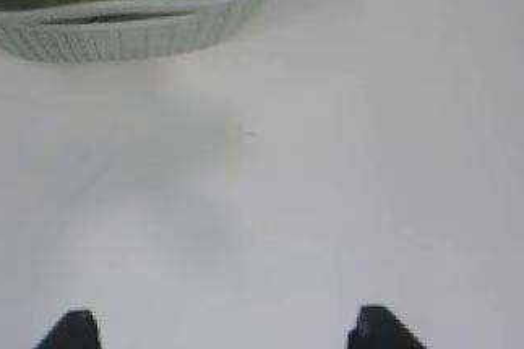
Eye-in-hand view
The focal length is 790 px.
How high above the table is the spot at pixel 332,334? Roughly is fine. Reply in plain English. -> The spot at pixel 332,334 is 0 millimetres above the table.
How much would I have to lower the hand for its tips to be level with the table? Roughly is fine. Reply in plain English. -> The fingertips are 248 millimetres off the table.
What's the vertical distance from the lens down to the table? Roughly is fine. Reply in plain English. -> The lens's height over the table is 371 millimetres.
